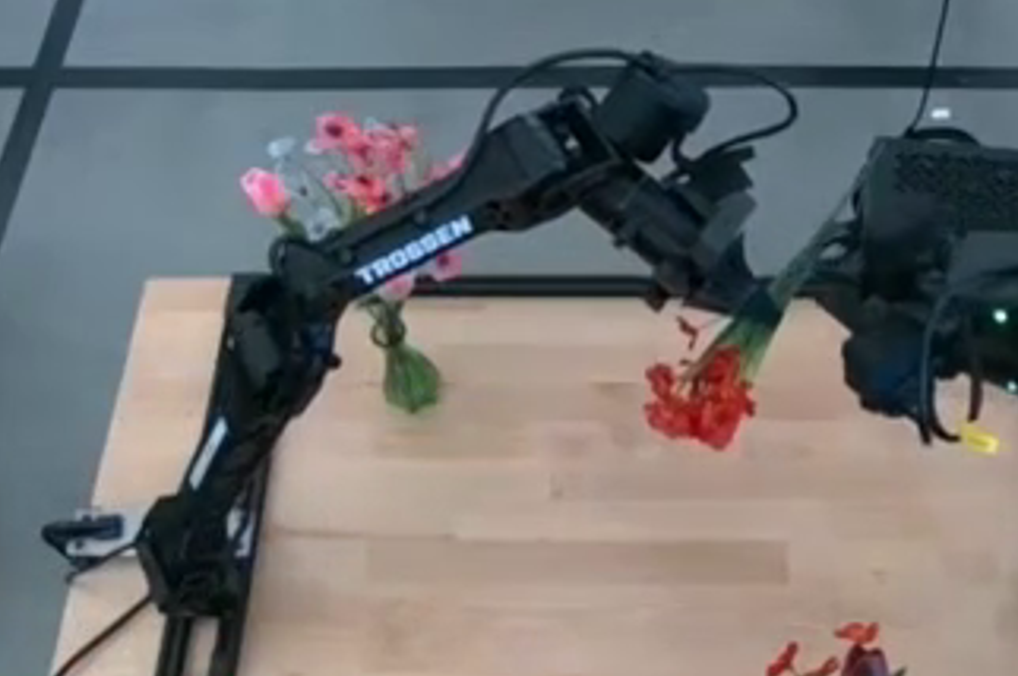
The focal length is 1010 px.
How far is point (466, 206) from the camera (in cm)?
73.0
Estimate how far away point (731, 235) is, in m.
0.73
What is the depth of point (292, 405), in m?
0.78
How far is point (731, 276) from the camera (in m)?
0.81
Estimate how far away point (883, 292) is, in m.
0.74
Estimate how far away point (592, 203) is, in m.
0.79
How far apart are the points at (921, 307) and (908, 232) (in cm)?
6.2
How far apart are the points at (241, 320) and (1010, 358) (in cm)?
56.6
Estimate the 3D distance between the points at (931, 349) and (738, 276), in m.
0.17
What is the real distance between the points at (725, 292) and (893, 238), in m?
0.15
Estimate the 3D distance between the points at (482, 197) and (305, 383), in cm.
19.5
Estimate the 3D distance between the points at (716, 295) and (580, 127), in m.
0.17
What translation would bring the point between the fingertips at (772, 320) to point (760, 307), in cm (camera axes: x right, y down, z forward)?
-1.2, -0.9, -1.2
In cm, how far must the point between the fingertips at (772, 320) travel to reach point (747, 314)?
2.6
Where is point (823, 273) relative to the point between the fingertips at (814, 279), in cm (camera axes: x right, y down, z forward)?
0.3, -0.1, -2.7
